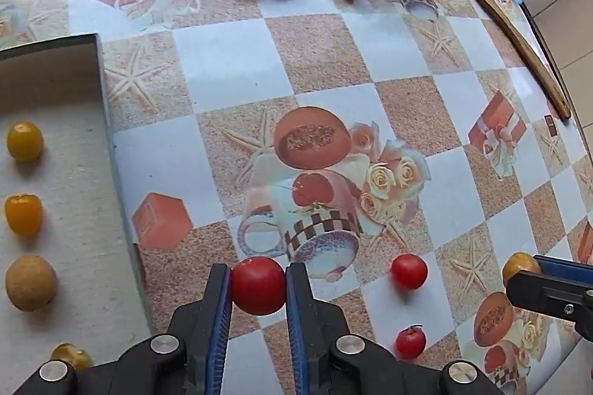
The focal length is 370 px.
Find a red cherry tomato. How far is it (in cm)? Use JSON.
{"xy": [257, 282], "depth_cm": 11.6}
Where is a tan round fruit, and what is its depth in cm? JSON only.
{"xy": [29, 276], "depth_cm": 13.9}
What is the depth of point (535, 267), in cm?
14.9
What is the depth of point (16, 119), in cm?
17.6
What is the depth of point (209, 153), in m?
0.21
